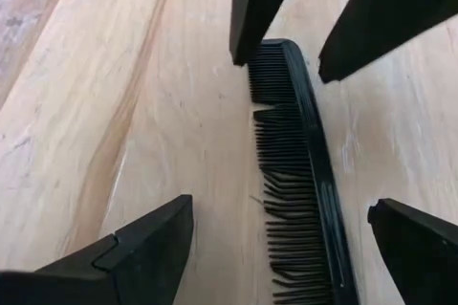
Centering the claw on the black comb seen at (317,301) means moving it 12mm right and 29mm down.
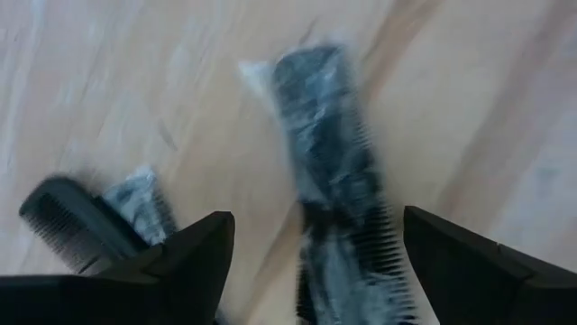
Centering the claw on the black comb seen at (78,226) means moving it 95mm left and 7mm down.
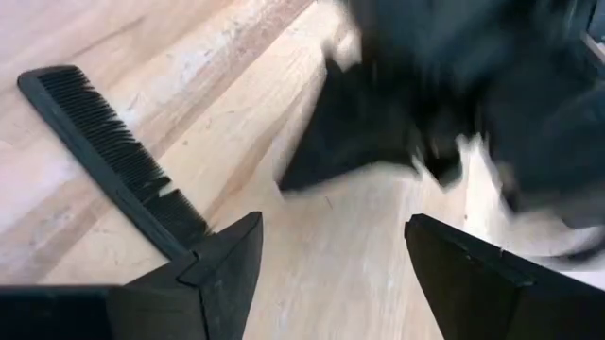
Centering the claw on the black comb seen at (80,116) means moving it 124mm left and 28mm up.
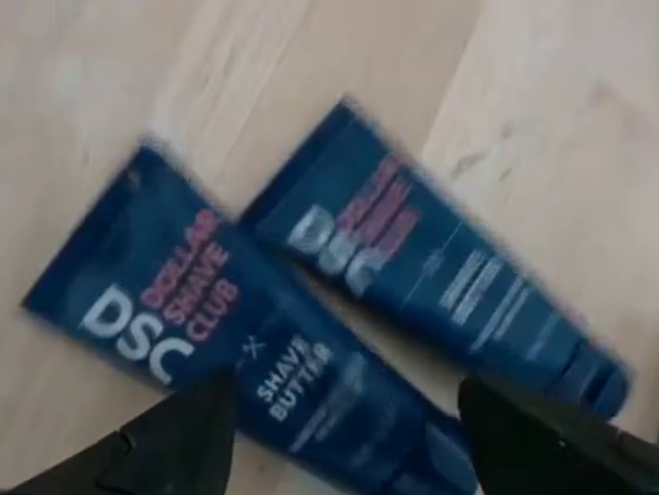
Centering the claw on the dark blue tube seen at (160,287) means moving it 38mm left and 20mm up.
